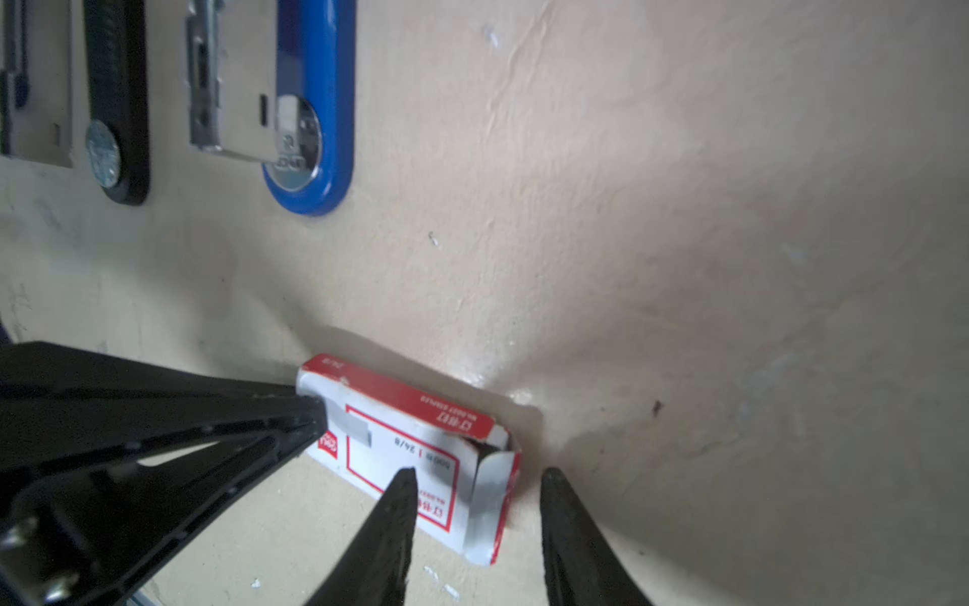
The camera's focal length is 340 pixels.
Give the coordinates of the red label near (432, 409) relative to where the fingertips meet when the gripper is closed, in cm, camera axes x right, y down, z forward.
(-1.4, -1.8, 1.2)
